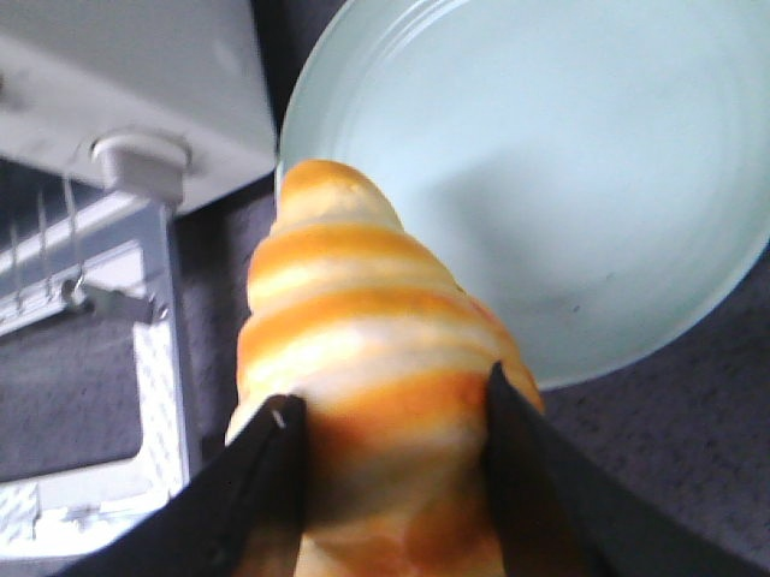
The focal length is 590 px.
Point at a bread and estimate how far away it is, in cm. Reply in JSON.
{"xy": [362, 327], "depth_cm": 12.1}
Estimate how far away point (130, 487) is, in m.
0.27
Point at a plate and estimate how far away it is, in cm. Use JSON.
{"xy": [570, 149], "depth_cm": 22.4}
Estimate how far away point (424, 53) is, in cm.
26.4
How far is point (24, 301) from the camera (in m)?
0.33
